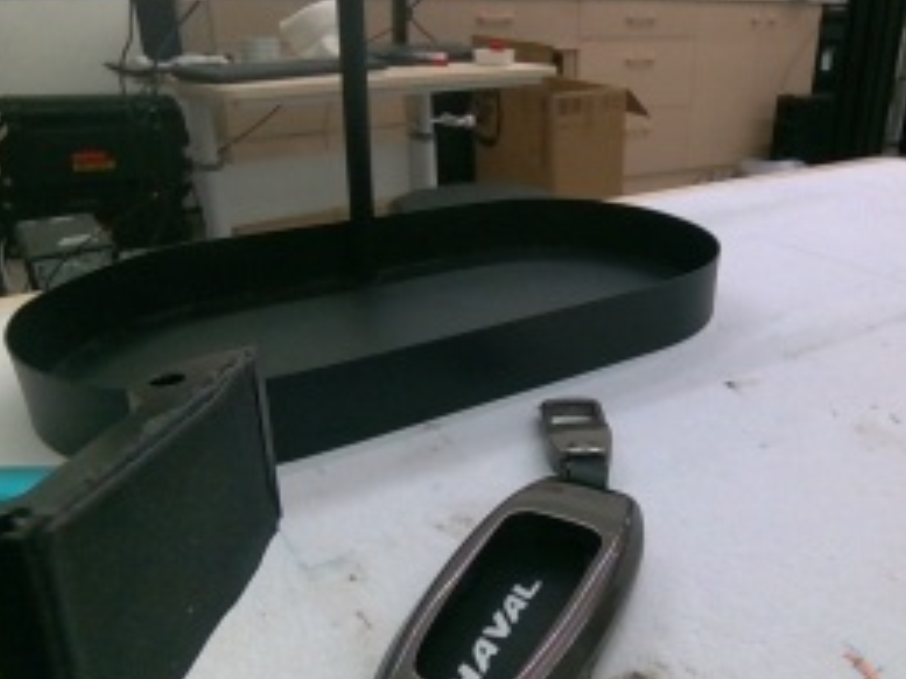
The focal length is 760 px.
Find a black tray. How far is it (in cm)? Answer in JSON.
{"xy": [414, 313], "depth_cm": 35.5}
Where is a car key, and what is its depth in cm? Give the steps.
Position in the image: (484, 670)
Endpoints: (451, 557), (596, 649)
Size in the image = sqrt((596 - 451)**2 + (649 - 557)**2) = 172 px
Physical size ~ 3.8 cm
Depth = focal length * physical size / size in the image = 760 * 3.8 / 172 = 16.8 cm
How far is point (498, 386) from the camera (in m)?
0.277
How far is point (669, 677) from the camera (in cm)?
16.5
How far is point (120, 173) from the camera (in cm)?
219.3
